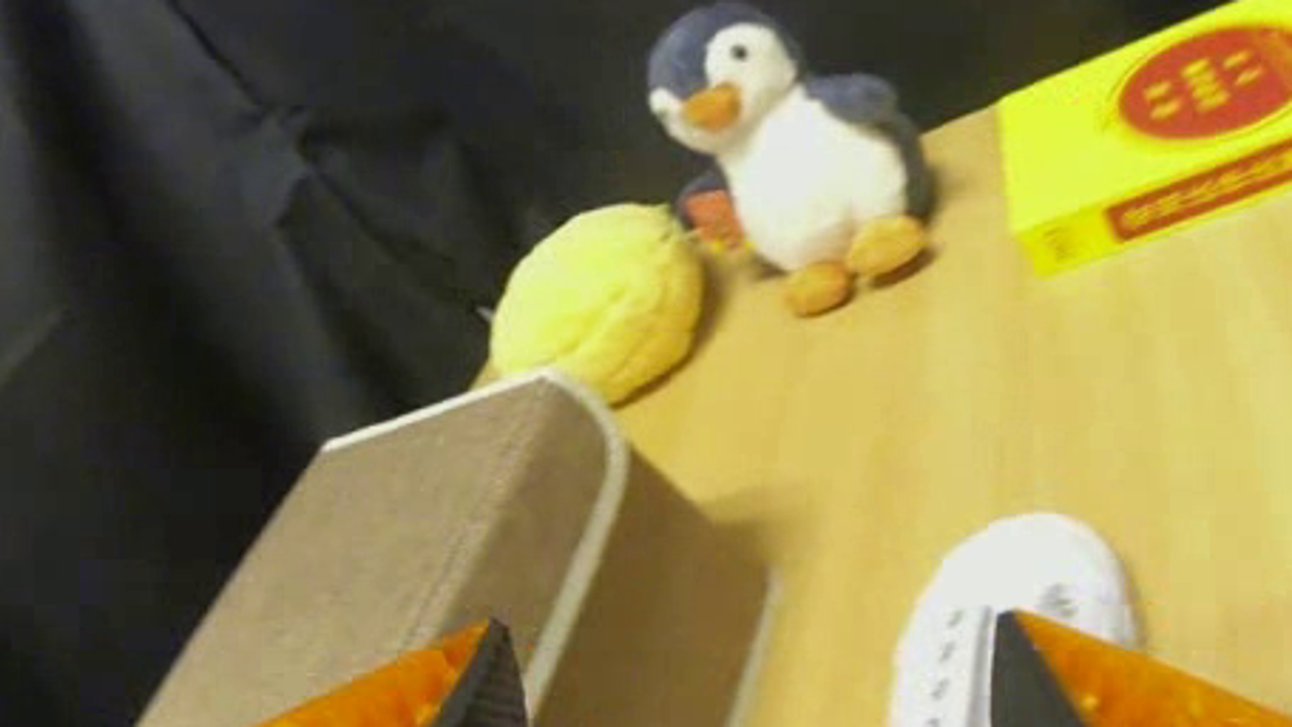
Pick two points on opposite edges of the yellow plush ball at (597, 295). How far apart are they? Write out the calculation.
Real span ≈ 13.3 cm
Edge pixels: (512, 275), (697, 320)
Span in pixels = √((697 - 512)² + (320 - 275)²) = 190 px
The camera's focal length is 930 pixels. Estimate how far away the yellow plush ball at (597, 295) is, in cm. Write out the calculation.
Depth = focal length · real span / span in pixels = 930 · 13.3 / 190 = 65.1 cm
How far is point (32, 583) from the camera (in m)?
0.722
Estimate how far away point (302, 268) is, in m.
1.082
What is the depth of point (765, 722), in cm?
35.1
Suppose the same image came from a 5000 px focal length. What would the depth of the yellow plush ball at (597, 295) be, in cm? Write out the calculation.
Depth = focal length · real span / span in pixels = 5000 · 13.3 / 190 = 350.0 cm
